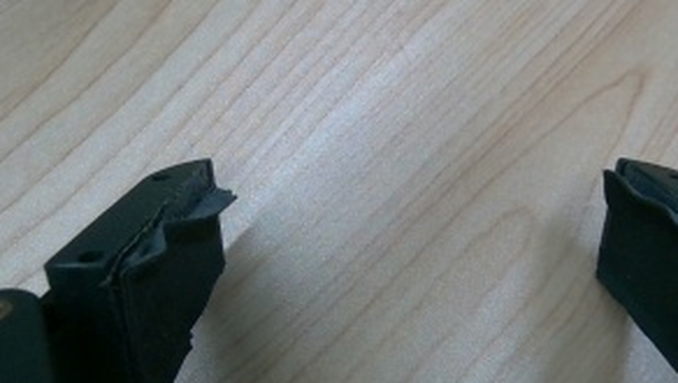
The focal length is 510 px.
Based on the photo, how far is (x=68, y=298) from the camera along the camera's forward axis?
65 millimetres

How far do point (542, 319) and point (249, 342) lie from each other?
0.056 metres

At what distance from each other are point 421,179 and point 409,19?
0.046m

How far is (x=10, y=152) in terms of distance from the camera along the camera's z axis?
119 millimetres

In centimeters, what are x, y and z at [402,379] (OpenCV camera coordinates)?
(1.2, 3.5, 9.1)

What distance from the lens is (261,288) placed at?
0.101 metres

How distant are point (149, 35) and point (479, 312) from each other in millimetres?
104

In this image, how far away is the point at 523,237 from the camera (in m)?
0.101

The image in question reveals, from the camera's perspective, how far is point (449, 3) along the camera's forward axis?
131 mm

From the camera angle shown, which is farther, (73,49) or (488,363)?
(73,49)

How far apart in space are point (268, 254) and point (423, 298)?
0.107 feet

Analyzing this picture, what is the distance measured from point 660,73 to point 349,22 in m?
0.078

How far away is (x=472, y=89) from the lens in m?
0.119

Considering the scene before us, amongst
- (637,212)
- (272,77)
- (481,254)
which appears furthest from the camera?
(272,77)

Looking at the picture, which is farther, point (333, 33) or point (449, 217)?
point (333, 33)

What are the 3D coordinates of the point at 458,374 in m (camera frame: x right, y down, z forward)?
(0.022, 0.034, 0.090)

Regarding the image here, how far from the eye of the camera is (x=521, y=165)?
4.28 inches

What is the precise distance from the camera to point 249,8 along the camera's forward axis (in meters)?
0.134

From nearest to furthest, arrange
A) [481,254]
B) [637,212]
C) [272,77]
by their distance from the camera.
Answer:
[637,212]
[481,254]
[272,77]

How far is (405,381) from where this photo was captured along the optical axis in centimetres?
9.1

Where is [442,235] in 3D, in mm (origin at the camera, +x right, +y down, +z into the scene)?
(21, 9, 103)

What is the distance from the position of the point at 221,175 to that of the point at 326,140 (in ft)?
0.080

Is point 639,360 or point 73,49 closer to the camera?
point 639,360
